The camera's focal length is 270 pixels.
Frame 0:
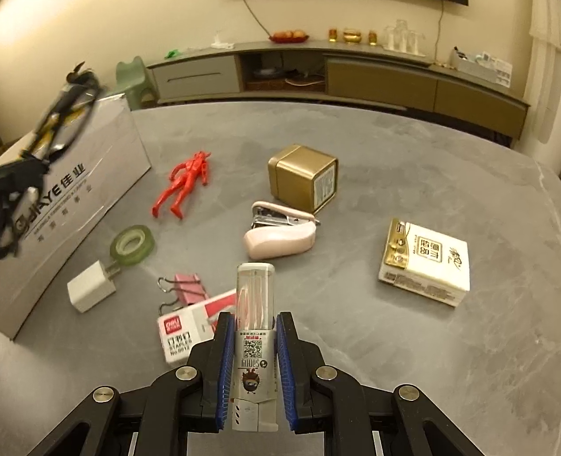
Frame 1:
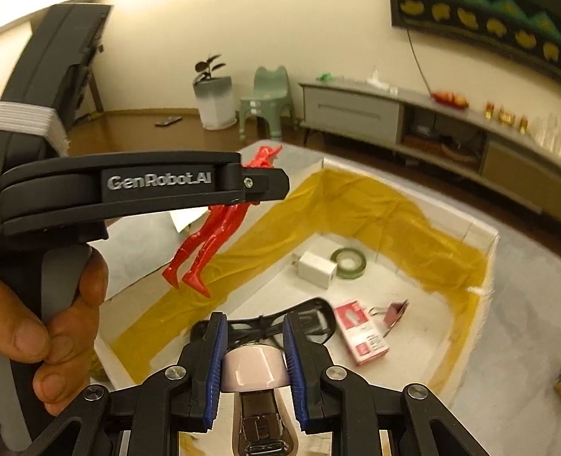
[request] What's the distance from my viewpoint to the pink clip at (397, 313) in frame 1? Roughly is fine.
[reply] Around 25 cm
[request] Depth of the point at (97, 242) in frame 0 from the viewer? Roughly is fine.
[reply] Around 26 cm
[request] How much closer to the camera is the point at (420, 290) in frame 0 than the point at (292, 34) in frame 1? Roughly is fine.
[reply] 141 cm
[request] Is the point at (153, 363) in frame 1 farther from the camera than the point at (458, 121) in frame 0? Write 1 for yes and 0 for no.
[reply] 0
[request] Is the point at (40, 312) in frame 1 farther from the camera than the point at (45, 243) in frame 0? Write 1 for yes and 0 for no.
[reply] 0
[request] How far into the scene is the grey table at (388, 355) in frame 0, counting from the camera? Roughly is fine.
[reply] Around 16 cm
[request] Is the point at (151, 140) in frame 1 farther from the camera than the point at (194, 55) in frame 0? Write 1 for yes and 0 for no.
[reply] 1
